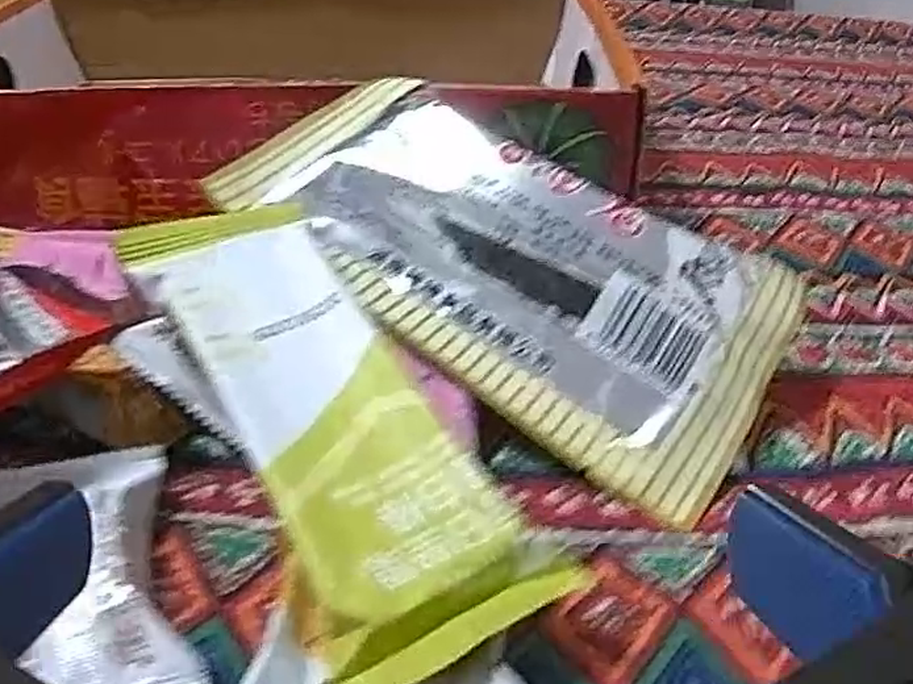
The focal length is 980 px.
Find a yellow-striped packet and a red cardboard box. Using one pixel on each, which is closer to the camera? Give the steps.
Yellow-striped packet: at (618, 336), depth ≈ 26.6 cm
Red cardboard box: at (70, 104), depth ≈ 35.5 cm
Comparison: 26.6 < 35.5
Answer: yellow-striped packet
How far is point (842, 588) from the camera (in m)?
0.099
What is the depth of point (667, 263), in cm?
26.8
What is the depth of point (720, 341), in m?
0.265
